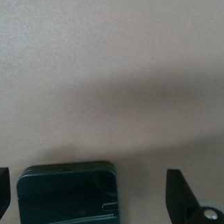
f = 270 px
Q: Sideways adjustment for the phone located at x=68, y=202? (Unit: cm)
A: left: 1.7 cm
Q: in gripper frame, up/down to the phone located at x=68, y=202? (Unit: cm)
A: down: 3.1 cm
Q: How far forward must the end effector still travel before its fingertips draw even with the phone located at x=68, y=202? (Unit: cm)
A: 2.3 cm
